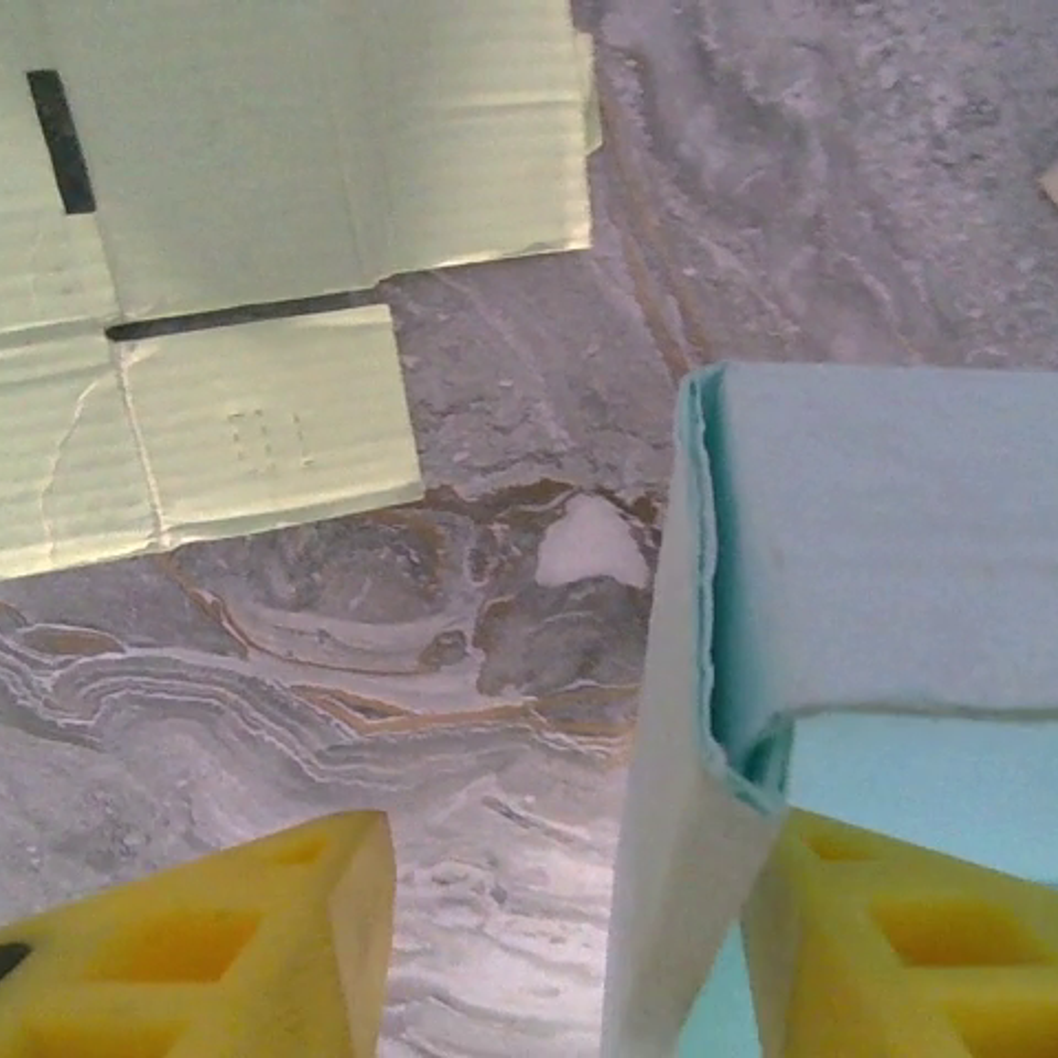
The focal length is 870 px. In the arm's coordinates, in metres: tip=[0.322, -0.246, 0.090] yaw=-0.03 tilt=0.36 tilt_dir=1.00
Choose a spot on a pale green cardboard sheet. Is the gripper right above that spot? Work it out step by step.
Pale green cardboard sheet: pixel (285, 153)
Going straight down, the gripper lands at: (487, 664)
Error right in the image ≈ -0.032 m
Error up in the image ≈ 0.088 m
Image right, in the arm's axes = (cos(yaw), sin(yaw)) = (cos(-0.03), sin(-0.03)) = (1.000, -0.030)
Image up, in the arm's axes = (-sin(yaw), cos(yaw)) = (0.030, 1.000)
Move = error right × image right + error up × image up = -0.032 × (1.000, -0.030) + 0.088 × (0.030, 1.000) = (-0.029, 0.089) m
Target = tip + move = (0.322, -0.246) + (-0.029, 0.089) = (0.293, -0.157) m
Length of the move = √((-0.029)² + 0.089²) = 0.094 m
Lined up (within 0.02 m)? 0.094 ≥ 0.02, so no
